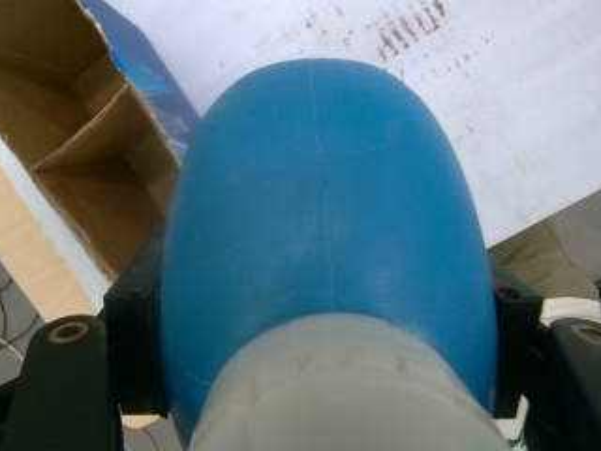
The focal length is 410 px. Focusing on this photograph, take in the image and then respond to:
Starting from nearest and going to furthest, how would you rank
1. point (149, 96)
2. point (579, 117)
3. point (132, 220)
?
point (149, 96) → point (132, 220) → point (579, 117)

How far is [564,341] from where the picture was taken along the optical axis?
71 millimetres

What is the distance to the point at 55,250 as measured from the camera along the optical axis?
475mm

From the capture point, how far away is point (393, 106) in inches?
3.35

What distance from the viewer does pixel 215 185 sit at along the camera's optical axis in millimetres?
76

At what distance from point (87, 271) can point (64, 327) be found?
0.454m

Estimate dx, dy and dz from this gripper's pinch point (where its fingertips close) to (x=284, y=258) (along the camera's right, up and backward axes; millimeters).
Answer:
(-3, 1, 44)

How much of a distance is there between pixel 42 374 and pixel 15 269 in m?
0.536

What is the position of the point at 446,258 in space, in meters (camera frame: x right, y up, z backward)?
(0.026, -0.006, -0.075)

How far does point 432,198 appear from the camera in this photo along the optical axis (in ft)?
0.255

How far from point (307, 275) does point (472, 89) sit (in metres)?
0.426

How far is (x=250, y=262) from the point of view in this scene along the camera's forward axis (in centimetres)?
6.9

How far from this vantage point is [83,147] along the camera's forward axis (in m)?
0.299

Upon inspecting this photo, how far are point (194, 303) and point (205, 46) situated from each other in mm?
403

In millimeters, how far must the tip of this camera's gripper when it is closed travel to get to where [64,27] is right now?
339

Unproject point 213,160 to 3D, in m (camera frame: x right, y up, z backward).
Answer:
(-0.017, 0.013, -0.079)

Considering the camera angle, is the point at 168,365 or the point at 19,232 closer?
the point at 168,365

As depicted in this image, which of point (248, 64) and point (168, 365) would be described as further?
point (248, 64)

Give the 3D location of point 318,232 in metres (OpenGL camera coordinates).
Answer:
(0.003, -0.001, -0.070)

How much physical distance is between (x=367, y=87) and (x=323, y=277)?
4.3cm

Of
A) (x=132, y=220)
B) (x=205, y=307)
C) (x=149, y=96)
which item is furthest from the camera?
(x=132, y=220)

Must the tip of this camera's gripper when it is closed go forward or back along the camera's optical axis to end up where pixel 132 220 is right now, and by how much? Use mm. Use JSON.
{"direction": "forward", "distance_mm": 259}

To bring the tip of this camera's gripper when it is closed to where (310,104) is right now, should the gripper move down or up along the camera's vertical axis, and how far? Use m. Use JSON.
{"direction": "up", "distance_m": 0.031}

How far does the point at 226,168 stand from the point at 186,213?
0.46 inches

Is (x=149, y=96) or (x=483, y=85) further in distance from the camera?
(x=483, y=85)

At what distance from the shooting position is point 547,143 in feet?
1.456

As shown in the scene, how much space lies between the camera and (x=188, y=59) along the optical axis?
16.30 inches
